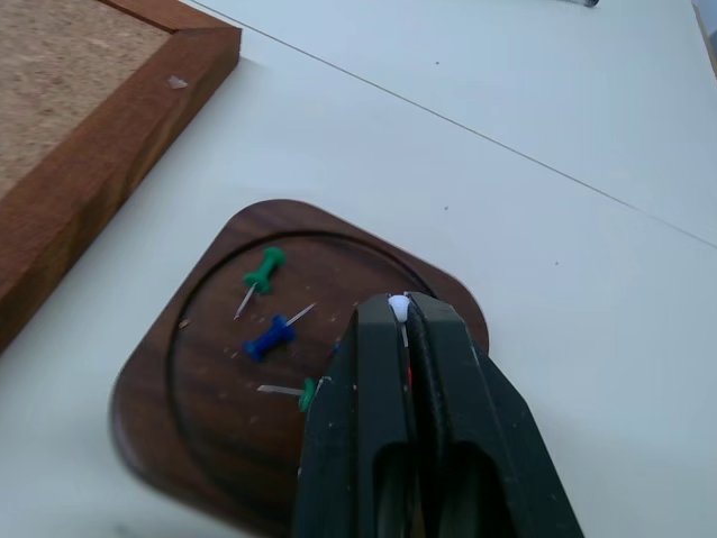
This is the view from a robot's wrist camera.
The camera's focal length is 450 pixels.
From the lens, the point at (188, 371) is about 0.111 metres away.
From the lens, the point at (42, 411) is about 0.104 metres away.
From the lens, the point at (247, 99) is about 0.177 metres away.
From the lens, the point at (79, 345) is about 0.113 metres away.
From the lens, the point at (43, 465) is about 0.099 metres away.
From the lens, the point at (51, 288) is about 0.116 metres away.
